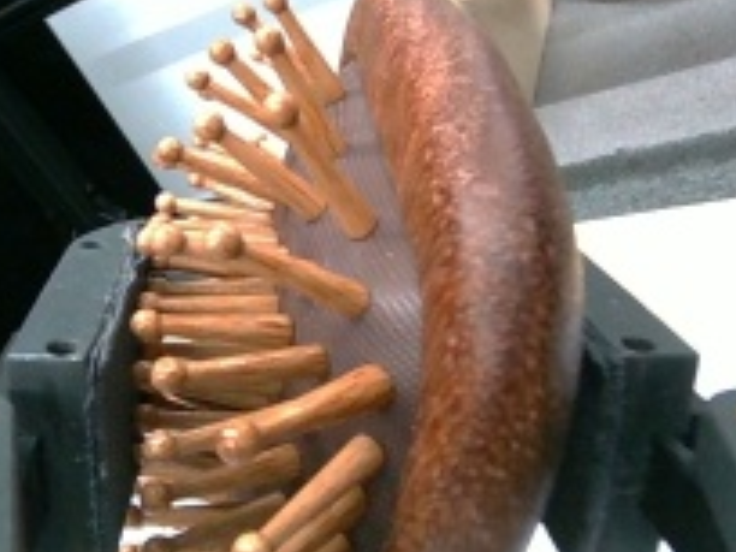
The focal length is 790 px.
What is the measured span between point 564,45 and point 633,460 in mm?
1727

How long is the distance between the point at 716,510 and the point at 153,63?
156.7cm

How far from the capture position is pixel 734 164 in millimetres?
1248

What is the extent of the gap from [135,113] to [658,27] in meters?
1.055

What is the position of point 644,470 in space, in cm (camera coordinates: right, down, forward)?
(2.8, 2.0, 8.6)

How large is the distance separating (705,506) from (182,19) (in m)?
1.484

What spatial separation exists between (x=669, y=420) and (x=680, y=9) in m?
1.704

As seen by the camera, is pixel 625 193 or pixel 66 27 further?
pixel 66 27

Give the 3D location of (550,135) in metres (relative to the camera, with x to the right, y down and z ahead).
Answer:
(0.326, -0.260, 1.494)

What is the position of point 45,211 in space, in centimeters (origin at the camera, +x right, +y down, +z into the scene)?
(-63.7, -12.7, 146.4)

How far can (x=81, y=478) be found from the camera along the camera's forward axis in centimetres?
7.5

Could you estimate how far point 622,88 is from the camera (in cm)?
149.8

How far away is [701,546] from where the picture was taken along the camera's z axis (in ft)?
0.252

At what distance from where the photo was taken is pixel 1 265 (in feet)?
4.625

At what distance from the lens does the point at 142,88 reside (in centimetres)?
155.3

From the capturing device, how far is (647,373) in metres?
0.083

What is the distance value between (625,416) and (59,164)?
4.772ft

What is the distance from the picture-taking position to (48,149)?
1.370 meters

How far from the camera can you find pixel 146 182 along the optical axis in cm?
144.3
